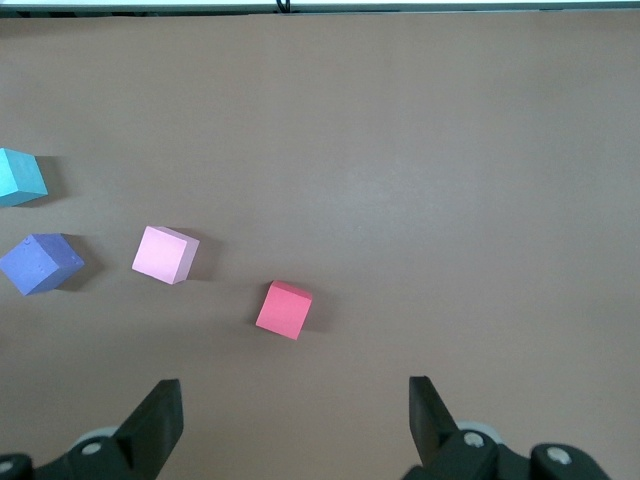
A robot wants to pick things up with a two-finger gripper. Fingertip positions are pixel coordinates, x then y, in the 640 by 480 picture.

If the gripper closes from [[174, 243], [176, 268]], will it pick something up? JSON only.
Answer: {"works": false, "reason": "too_narrow"}

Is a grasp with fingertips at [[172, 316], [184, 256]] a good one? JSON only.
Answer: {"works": false, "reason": "finger_hits_object"}

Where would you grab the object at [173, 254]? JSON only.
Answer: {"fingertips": [[158, 282], [182, 225]]}

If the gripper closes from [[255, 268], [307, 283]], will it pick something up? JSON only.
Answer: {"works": false, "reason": "slips"}

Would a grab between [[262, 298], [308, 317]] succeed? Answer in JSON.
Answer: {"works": true}

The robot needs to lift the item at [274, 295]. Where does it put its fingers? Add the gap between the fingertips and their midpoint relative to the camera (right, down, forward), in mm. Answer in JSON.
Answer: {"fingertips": [[259, 298], [311, 317]], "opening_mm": 80, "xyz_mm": [-53, 95, 556]}

